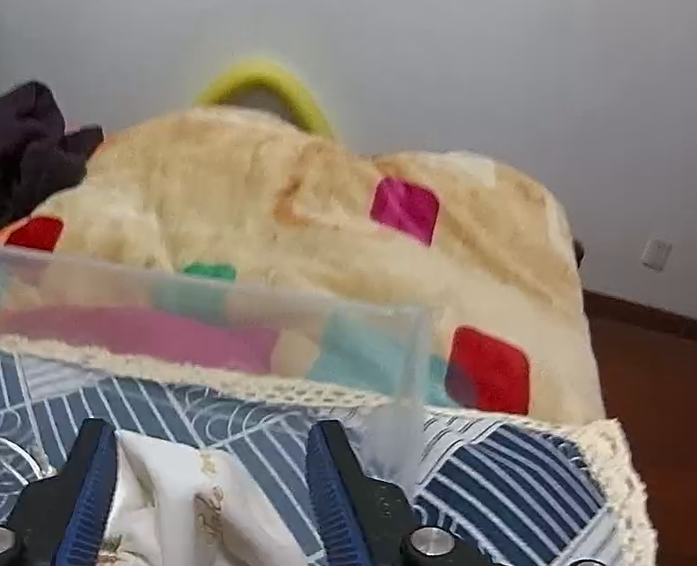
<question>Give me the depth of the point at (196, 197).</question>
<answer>approx. 2.1 ft</answer>
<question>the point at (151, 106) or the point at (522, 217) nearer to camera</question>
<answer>the point at (522, 217)</answer>
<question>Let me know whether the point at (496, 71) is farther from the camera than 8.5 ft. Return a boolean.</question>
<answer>false</answer>
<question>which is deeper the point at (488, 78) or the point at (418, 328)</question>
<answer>the point at (488, 78)</answer>
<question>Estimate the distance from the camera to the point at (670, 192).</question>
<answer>approx. 4.8 ft</answer>
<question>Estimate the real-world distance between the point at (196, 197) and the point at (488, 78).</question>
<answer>approx. 3.3 ft</answer>
